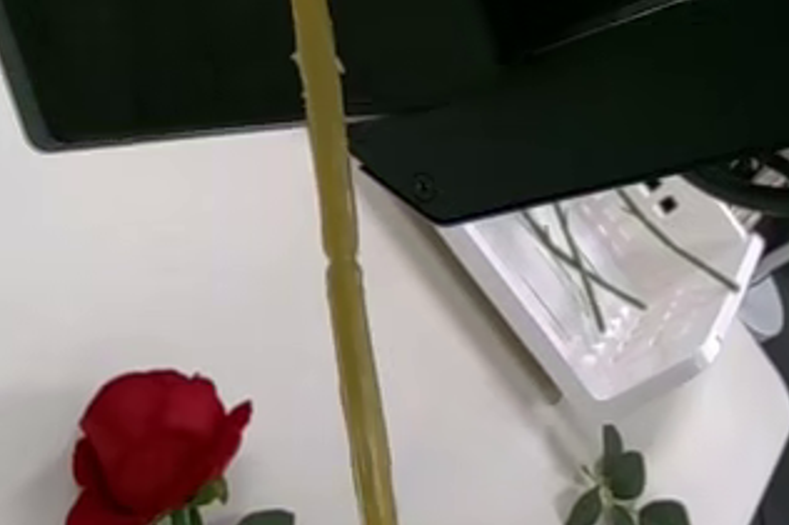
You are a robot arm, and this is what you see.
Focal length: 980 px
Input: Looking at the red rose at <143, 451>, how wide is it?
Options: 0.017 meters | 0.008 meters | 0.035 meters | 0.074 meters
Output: 0.074 meters
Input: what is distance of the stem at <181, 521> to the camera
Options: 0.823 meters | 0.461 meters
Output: 0.461 meters
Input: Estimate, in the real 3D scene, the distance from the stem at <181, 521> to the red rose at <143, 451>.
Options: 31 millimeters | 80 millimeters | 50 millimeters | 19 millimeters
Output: 50 millimeters
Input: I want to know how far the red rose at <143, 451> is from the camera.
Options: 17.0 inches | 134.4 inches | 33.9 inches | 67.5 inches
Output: 17.0 inches
